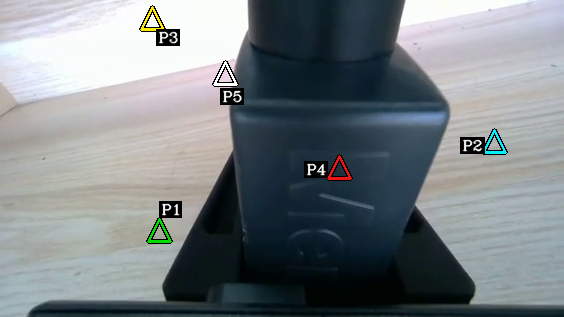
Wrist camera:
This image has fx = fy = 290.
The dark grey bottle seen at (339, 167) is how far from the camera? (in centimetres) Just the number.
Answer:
5.4
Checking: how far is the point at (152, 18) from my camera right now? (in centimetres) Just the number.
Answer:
35.5
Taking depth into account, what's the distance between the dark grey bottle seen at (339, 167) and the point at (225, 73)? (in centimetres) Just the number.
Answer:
32.7
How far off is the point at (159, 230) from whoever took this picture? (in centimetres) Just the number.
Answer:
16.7
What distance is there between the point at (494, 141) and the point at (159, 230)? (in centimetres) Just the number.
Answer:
20.9
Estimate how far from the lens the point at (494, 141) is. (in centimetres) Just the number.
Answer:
17.8
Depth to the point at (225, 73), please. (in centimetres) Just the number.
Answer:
35.3
